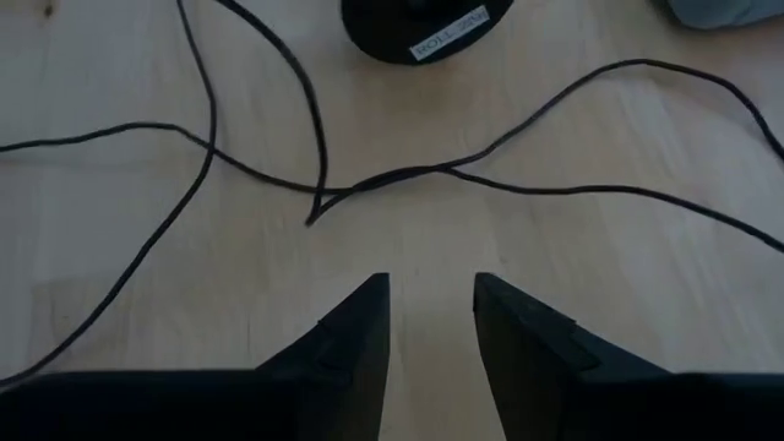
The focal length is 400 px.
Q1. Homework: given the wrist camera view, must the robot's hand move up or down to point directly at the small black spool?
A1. up

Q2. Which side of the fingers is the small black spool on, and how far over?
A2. left: 4 mm

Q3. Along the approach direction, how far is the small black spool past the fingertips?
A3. 71 mm

